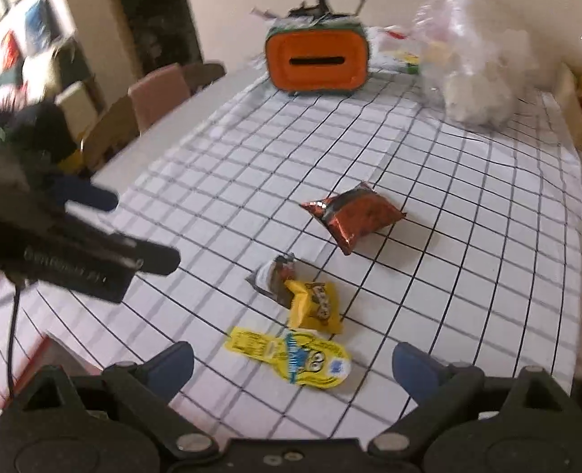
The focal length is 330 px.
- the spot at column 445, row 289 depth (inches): 13
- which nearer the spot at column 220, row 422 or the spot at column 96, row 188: spot at column 96, row 188
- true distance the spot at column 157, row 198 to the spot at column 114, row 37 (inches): 77
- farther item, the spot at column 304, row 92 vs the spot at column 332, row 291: spot at column 304, row 92
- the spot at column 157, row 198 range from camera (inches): 19
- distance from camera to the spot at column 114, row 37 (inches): 65
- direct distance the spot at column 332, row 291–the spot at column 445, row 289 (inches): 5
